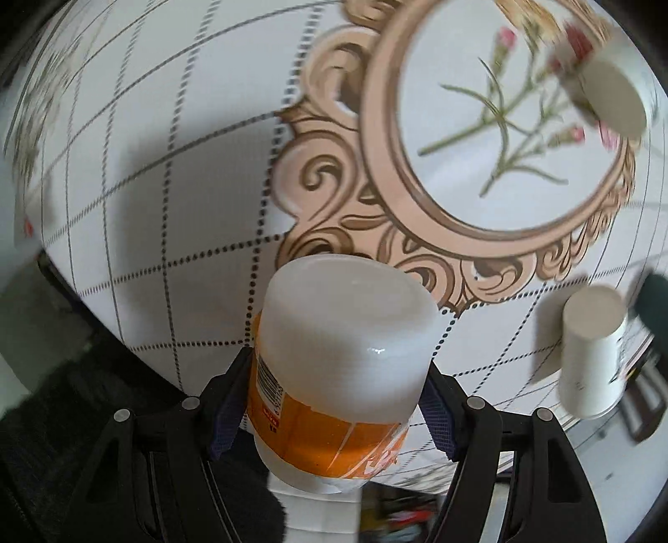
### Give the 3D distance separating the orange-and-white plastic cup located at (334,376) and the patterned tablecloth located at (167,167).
Approx. 119 millimeters.

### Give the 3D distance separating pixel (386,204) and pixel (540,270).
Approx. 106 millimeters.

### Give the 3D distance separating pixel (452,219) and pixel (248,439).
Approx. 260 millimeters.

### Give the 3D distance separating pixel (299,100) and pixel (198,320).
Approx. 131 millimeters.

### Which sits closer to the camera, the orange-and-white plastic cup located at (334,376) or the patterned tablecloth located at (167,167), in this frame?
The orange-and-white plastic cup.

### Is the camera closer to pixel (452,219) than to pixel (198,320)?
Yep.

